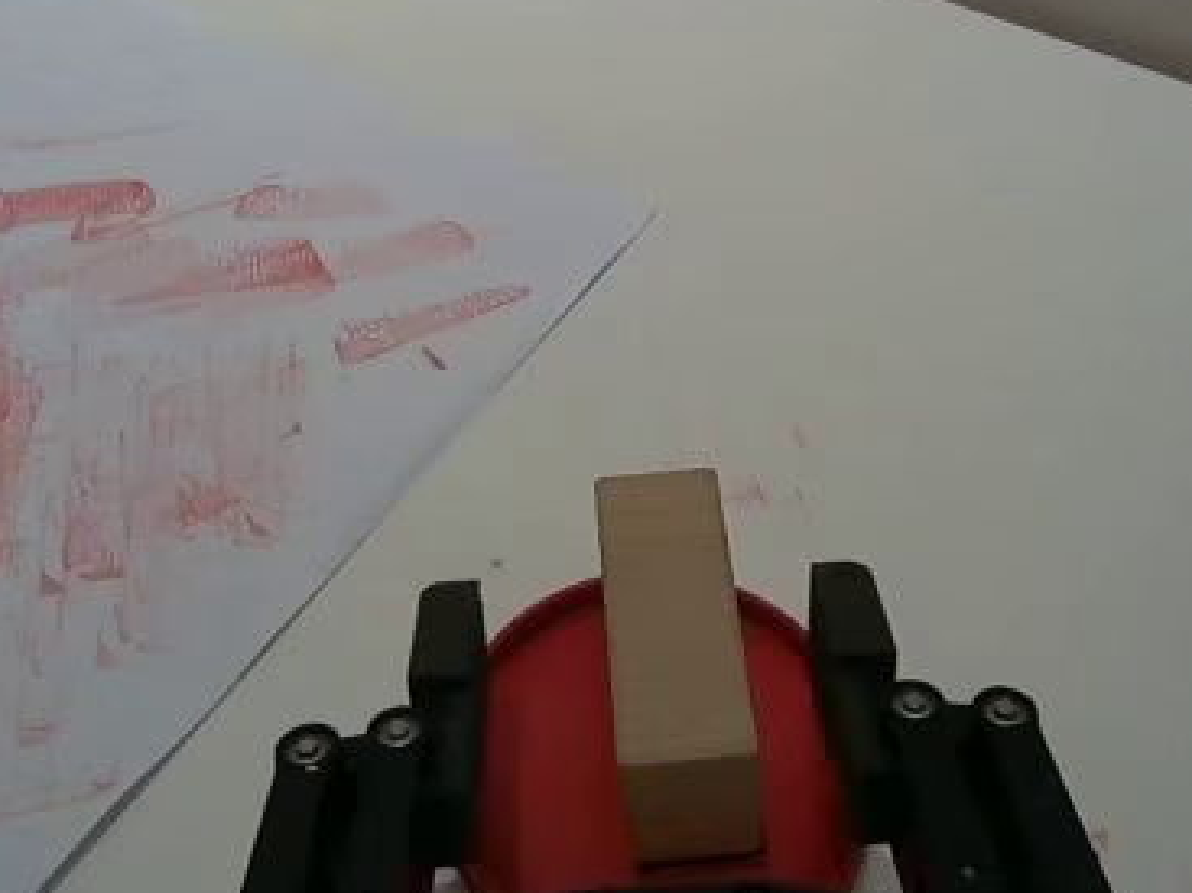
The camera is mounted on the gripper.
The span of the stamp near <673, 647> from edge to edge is 16 mm.
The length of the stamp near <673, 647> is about 46 mm.
